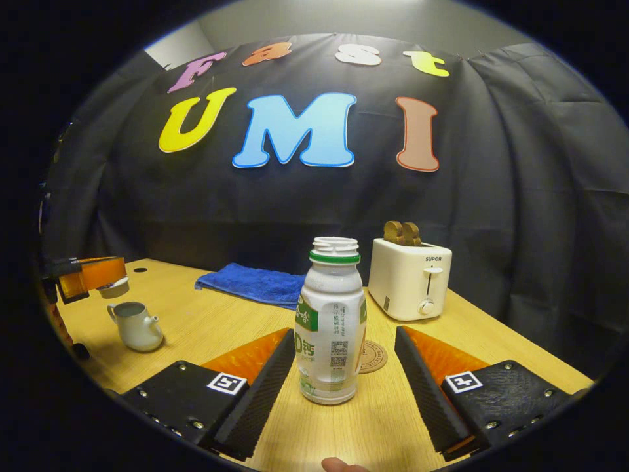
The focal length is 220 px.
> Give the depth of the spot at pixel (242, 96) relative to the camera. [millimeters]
About 539 mm from the camera.
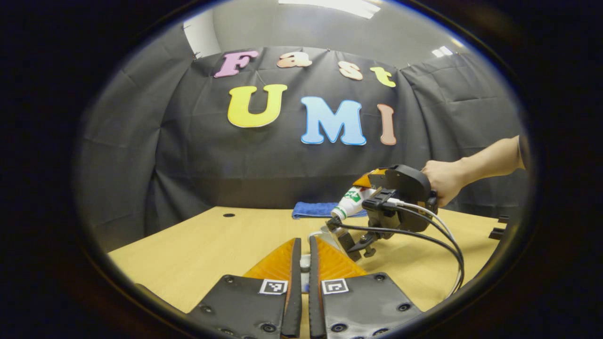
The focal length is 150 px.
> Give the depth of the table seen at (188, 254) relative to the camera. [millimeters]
About 259 mm from the camera.
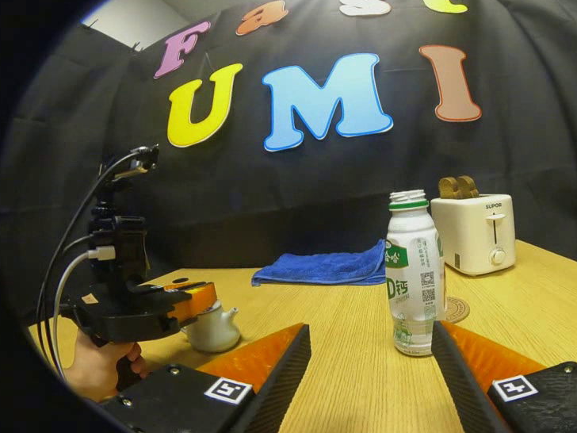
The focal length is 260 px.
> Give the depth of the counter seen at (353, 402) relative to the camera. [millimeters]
About 157 mm from the camera.
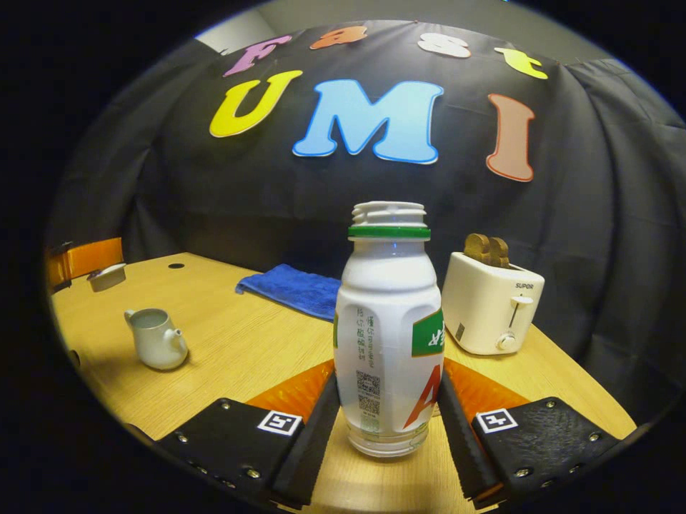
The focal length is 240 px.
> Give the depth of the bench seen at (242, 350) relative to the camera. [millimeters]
About 276 mm from the camera.
